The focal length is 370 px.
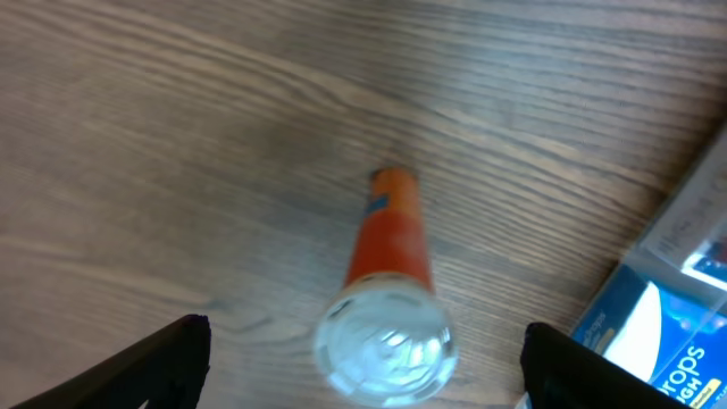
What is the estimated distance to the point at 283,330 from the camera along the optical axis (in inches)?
10.01

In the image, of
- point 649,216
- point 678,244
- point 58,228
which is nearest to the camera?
point 678,244

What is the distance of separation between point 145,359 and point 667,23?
245 mm

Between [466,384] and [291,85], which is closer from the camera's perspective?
[291,85]

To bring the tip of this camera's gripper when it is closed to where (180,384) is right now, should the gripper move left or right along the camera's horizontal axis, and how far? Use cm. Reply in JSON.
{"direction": "left", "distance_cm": 4.1}

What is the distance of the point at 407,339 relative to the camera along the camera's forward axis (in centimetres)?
8.5

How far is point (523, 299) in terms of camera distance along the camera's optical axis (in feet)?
0.75

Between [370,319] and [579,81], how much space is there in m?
0.17

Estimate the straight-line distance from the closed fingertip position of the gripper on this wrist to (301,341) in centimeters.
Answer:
17.7

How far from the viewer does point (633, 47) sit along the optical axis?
0.590 feet

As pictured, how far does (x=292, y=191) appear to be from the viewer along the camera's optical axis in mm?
221

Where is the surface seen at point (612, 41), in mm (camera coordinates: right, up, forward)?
(122, 81, 180)

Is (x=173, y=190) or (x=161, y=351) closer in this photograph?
(x=161, y=351)

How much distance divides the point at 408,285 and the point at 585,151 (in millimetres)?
164

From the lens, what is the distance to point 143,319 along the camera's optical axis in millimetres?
264

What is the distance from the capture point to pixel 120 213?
0.24m

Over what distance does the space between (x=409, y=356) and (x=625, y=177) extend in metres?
0.18

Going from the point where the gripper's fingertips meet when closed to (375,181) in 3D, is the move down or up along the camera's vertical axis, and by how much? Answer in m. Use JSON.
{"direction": "up", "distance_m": 0.047}

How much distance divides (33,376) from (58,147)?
20.0 centimetres

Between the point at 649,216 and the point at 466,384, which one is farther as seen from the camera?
the point at 466,384

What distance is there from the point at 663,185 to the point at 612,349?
9.3 centimetres

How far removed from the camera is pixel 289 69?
0.20 metres

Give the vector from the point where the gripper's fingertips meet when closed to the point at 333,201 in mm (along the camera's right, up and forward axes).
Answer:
(-18, 36, 126)

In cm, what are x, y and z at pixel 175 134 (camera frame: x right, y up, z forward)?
(-11.3, 4.2, 21.7)

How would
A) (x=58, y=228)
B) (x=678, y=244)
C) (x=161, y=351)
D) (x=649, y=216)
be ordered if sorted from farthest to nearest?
(x=58, y=228), (x=649, y=216), (x=678, y=244), (x=161, y=351)

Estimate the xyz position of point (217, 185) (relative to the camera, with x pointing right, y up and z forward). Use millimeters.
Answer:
(-91, 13, 225)

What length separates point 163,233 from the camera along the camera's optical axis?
24.0cm
